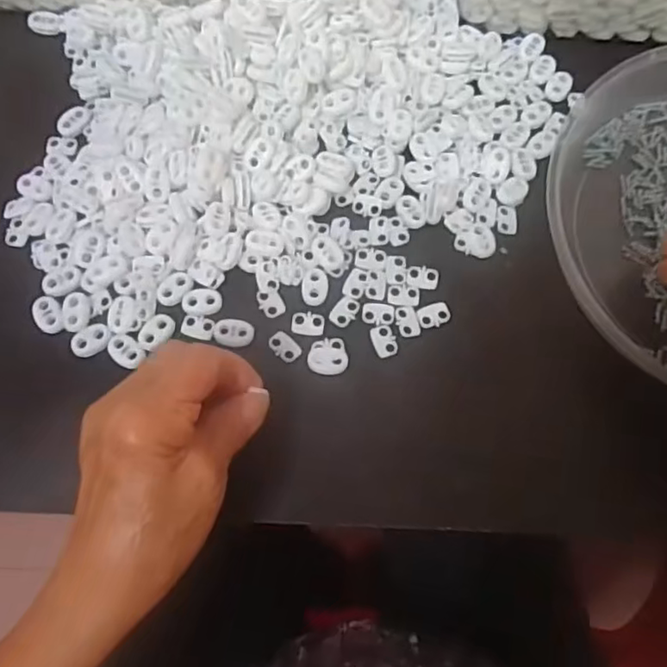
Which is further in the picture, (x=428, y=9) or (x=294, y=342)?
(x=428, y=9)

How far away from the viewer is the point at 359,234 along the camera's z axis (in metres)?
0.361

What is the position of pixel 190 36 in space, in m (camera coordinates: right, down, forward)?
(-0.089, -0.186, 0.374)

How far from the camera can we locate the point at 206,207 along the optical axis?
350 mm

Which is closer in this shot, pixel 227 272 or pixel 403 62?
pixel 227 272

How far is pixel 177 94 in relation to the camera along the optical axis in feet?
1.199

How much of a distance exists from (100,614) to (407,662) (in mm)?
218

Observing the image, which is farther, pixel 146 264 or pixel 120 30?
pixel 120 30

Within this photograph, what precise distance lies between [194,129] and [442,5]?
19.1 centimetres

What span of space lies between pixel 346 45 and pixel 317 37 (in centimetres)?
2.0

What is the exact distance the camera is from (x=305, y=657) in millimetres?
394

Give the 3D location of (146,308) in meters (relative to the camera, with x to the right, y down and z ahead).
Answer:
(-0.107, -0.014, 0.341)

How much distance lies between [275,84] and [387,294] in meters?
0.149

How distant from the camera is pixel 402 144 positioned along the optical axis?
375 millimetres

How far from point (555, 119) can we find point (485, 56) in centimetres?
6.3

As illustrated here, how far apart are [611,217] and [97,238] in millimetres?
312

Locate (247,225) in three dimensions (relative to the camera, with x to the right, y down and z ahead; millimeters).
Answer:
(-51, -64, 354)

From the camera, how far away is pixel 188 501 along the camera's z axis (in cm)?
24.0

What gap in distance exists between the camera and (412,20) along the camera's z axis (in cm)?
39.3

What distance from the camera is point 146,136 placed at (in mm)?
367

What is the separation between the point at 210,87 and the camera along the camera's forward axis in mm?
366
